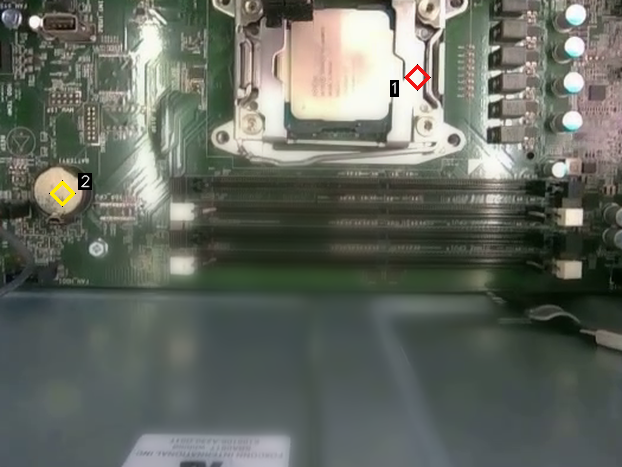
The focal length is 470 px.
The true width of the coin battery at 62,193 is 23 mm.
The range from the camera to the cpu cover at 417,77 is 185 mm.
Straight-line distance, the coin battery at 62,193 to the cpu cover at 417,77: 150 mm.
